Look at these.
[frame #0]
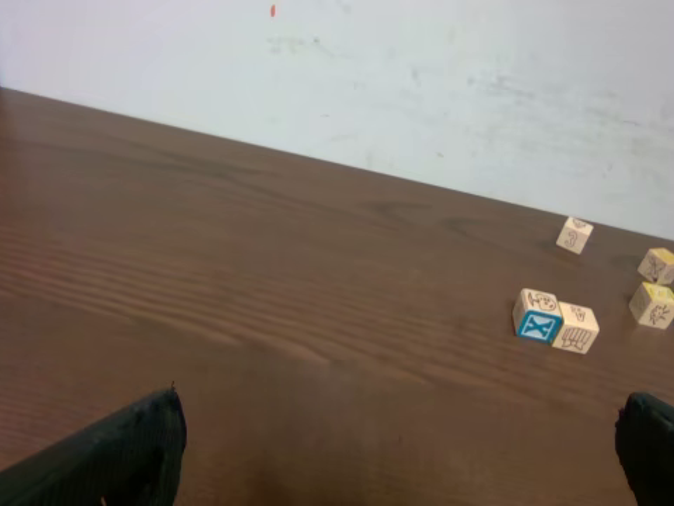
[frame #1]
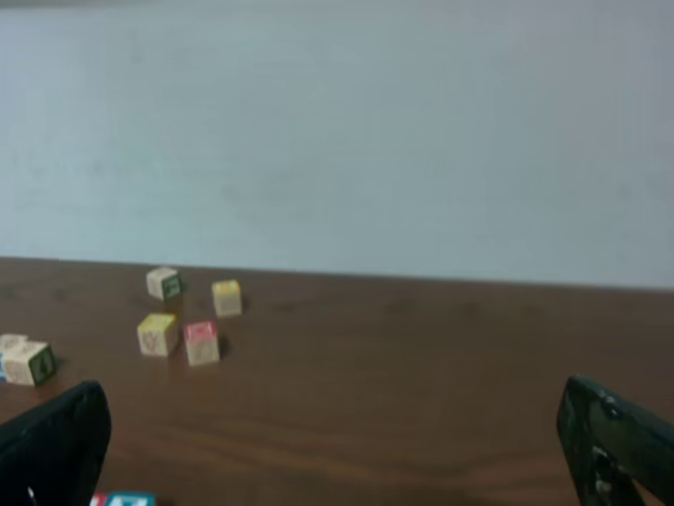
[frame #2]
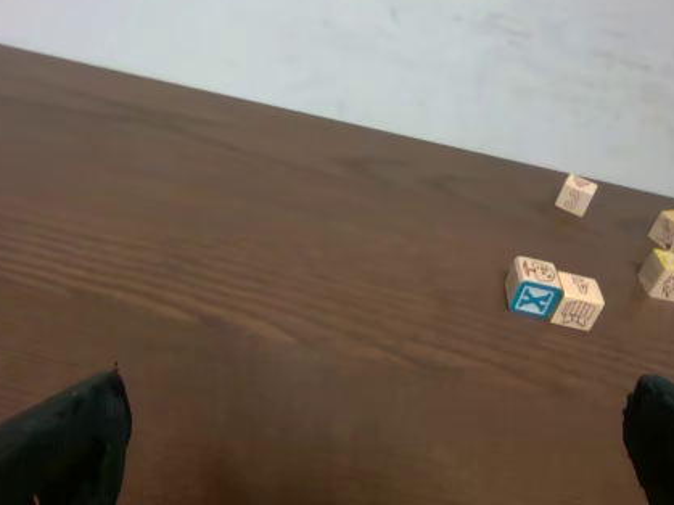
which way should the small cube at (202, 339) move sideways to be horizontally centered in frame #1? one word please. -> right
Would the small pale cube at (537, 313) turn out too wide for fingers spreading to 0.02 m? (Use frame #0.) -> yes
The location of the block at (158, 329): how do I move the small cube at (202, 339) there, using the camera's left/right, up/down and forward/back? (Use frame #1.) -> left by 0.049 m, up by 0.007 m, forward by 0.012 m
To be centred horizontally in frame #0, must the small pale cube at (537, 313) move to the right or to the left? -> left
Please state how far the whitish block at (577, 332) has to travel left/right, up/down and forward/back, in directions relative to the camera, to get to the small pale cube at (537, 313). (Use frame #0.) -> left by 0.033 m, up by 0.015 m, forward by 0.002 m
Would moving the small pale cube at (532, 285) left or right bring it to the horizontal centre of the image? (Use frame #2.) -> left
